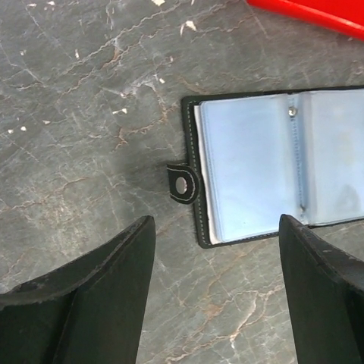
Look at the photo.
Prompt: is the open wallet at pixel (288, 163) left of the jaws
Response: No

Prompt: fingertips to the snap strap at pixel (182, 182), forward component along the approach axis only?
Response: Ignoring sideways offset, the snap strap at pixel (182, 182) is ahead of the fingertips along the approach axis by 3.6 centimeters.

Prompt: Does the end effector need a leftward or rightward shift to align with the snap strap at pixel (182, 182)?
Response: Horizontally, the snap strap at pixel (182, 182) is offset from the gripper to the left.

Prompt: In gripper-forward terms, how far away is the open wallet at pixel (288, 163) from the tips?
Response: To be level with the open wallet at pixel (288, 163), the gripper must still advance 7.6 centimeters.

